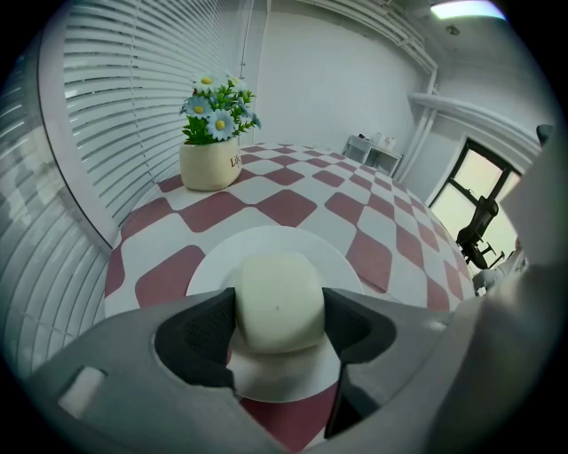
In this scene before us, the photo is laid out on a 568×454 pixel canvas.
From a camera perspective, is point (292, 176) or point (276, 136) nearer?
point (292, 176)

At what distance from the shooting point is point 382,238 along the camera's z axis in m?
0.184

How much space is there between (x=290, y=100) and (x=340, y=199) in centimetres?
231.0

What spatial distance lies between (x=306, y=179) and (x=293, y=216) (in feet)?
0.455

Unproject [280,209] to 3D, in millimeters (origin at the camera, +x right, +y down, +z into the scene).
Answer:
(0, -23, 200)

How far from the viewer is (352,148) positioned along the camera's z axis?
7.171 feet

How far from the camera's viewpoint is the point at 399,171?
2223mm

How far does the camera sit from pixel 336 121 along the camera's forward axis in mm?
1892

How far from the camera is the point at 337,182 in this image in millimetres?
304

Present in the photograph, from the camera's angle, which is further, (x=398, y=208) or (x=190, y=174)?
(x=398, y=208)

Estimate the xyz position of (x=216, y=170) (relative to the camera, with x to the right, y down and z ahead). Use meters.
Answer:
(-0.104, -0.087, 0.194)

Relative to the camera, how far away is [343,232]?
0.595 ft

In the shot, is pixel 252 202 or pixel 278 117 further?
pixel 278 117

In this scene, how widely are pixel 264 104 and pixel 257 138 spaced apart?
565mm

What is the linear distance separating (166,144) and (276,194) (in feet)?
1.219

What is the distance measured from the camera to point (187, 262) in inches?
4.79

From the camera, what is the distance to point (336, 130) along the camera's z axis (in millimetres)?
2007

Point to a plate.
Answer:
[267, 249]
